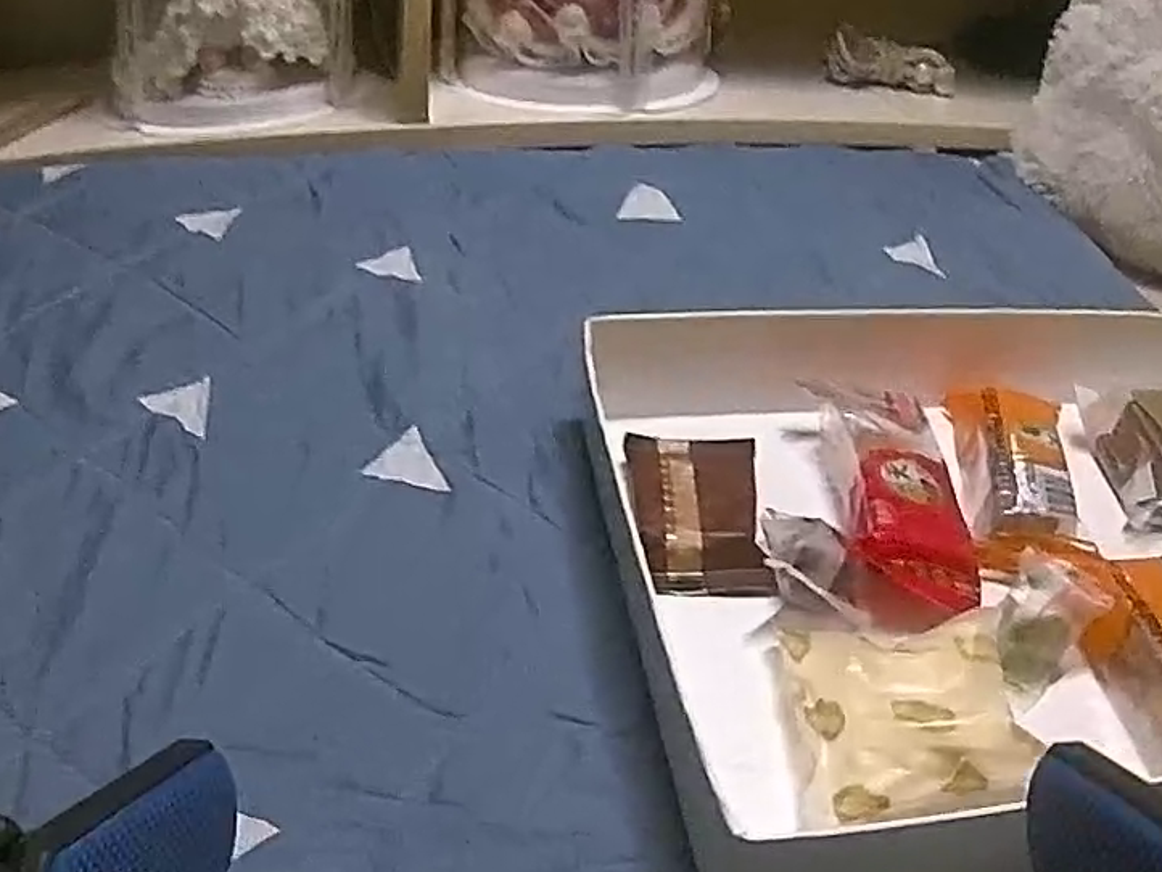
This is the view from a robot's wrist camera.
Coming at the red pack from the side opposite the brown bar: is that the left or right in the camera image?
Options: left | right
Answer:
right
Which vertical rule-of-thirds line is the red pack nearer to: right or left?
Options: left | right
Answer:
right
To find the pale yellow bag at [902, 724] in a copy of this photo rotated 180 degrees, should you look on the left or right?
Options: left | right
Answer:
left
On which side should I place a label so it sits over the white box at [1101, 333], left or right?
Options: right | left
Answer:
right
